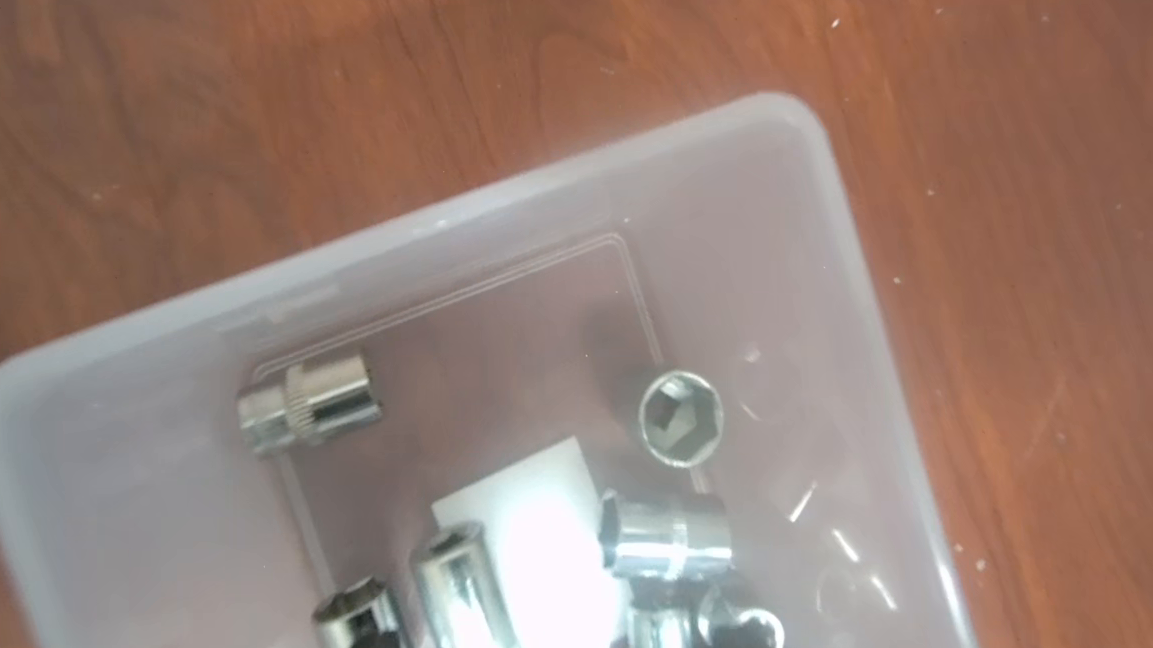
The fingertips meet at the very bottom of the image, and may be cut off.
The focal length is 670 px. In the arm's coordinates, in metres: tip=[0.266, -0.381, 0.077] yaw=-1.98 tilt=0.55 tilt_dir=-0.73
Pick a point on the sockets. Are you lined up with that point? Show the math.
Sockets: at (480, 641)
Where the gripper would land: (514, 516)
Offset right in the image ≈ -0.008 m
Offset up in the image ≈ -0.021 m
Image right, in the arm's axes = (cos(yaw), sin(yaw)) = (cos(-1.98), sin(-1.98)) = (-0.398, -0.917)
Image up, in the arm's axes = (-sin(yaw), cos(yaw)) = (0.917, -0.398)
Move = offset right · image right + offset up · image up = -0.008 · (-0.398, -0.917) + (-0.021) · (0.917, -0.398) = (-0.016, 0.016) m
Goal = tip + move = (0.266, -0.381) + (-0.016, 0.016) = (0.250, -0.365) m
Distance to move = √((-0.016)² + 0.016²) = 0.023 m
Lined up (within 0.02 m)? 0.023 ≥ 0.02, so no
